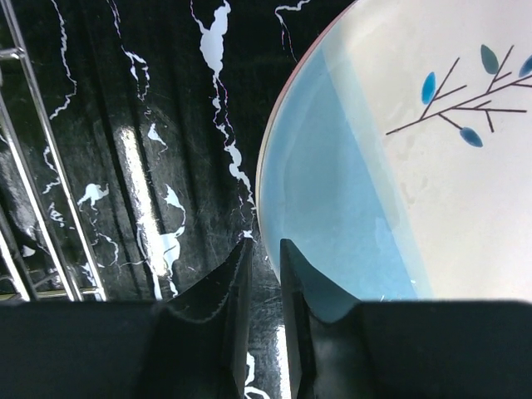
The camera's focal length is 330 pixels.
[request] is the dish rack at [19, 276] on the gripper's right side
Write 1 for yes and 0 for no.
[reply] 0
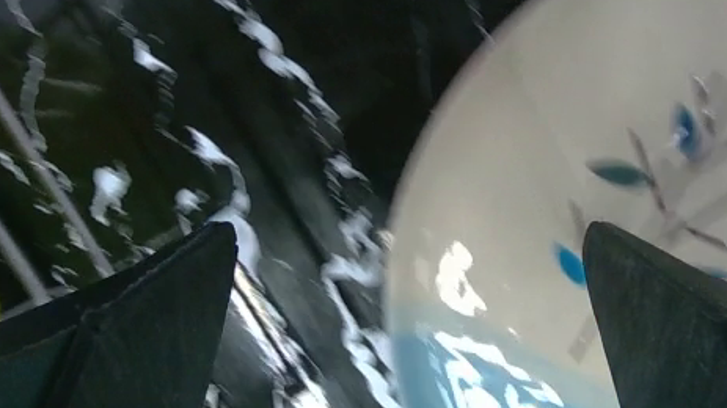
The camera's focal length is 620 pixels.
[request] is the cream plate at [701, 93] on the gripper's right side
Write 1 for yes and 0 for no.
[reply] 1
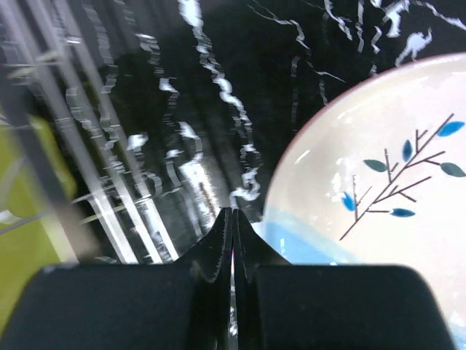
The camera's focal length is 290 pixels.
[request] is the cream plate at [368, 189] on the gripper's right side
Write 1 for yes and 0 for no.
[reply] 1
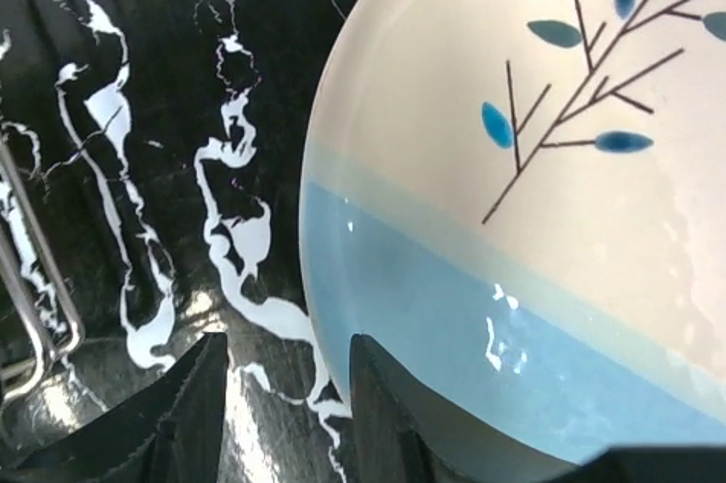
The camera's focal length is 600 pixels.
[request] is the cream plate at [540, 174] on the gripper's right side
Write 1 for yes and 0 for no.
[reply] 1
